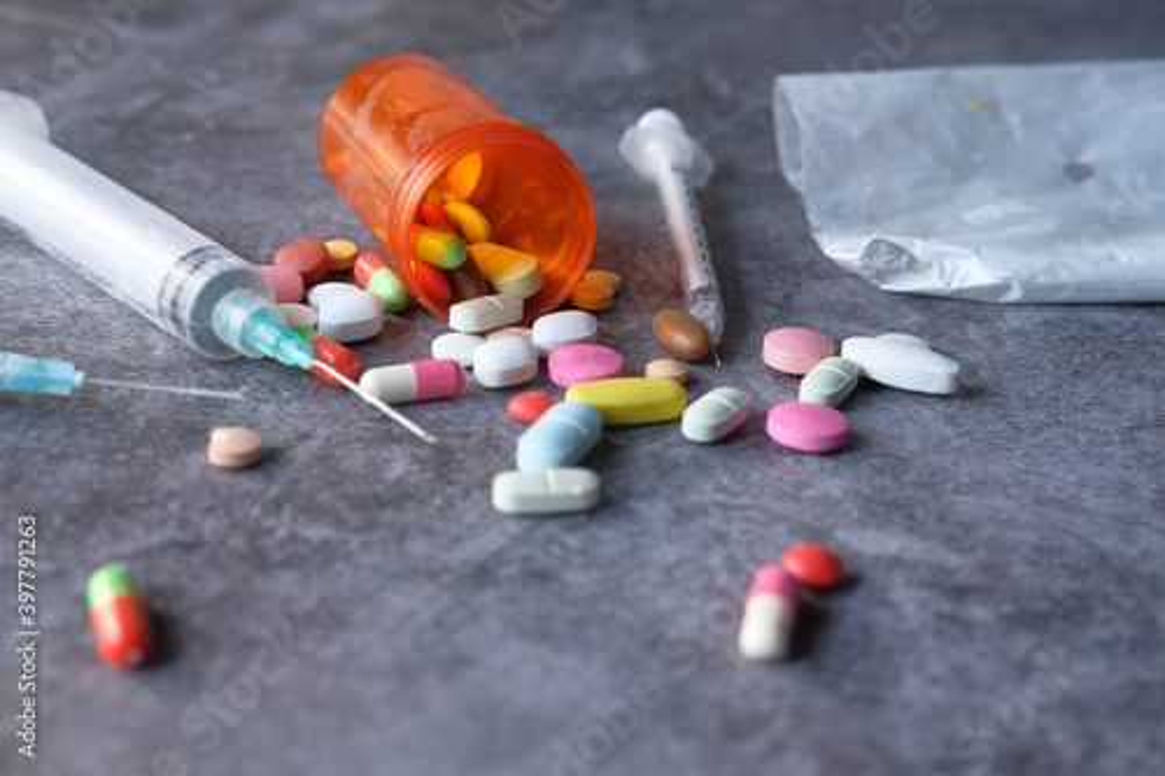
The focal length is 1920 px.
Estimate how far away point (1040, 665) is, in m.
0.26
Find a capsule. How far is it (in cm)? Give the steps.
Location: (415, 381)
Edge pixels: (359, 383), (464, 376)
Size in the image = √((464 - 359)² + (383 - 376)²) = 105 px
Real size ≈ 1.7 cm
Depth = focal length · real size / size in the image = 1920 · 1.7 / 105 = 31.1 cm
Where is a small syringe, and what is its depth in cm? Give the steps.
Location: (681, 206)
Edge pixels: (653, 108), (718, 362)
Size in the image = √((718 - 653)² + (362 - 108)²) = 262 px
Real size ≈ 5.1 cm
Depth = focal length · real size / size in the image = 1920 · 5.1 / 262 = 37.4 cm
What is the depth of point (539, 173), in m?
0.34
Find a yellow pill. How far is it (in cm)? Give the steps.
Location: (632, 399)
Edge pixels: (567, 394), (686, 404)
Size in the image = √((686 - 567)² + (404 - 394)²) = 119 px
Real size ≈ 1.9 cm
Depth = focal length · real size / size in the image = 1920 · 1.9 / 119 = 30.7 cm
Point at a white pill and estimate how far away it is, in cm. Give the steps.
Location: (902, 364)
Edge pixels: (842, 346), (956, 381)
Size in the image = √((956 - 842)² + (381 - 346)²) = 119 px
Real size ≈ 1.9 cm
Depth = focal length · real size / size in the image = 1920 · 1.9 / 119 = 30.7 cm
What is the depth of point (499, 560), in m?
0.28
